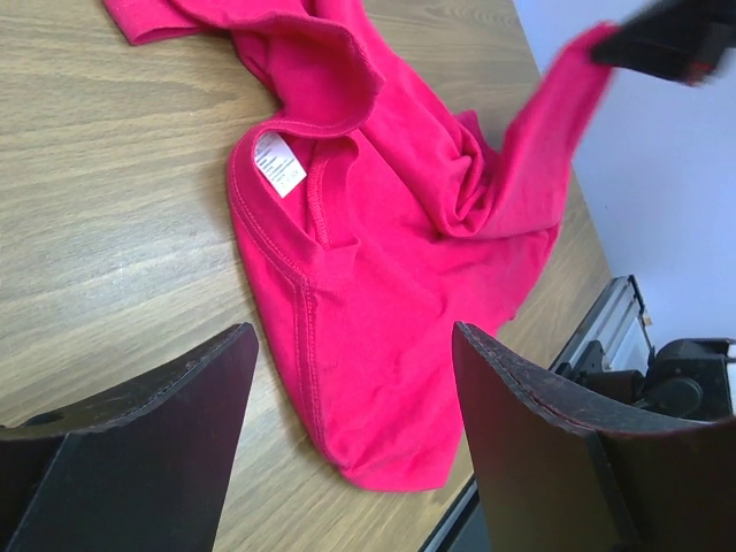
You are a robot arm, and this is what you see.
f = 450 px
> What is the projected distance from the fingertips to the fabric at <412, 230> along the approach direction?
0.168 metres.
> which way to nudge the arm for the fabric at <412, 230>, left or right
Right.
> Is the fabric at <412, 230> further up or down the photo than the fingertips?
Up.
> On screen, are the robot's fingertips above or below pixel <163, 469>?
Above.
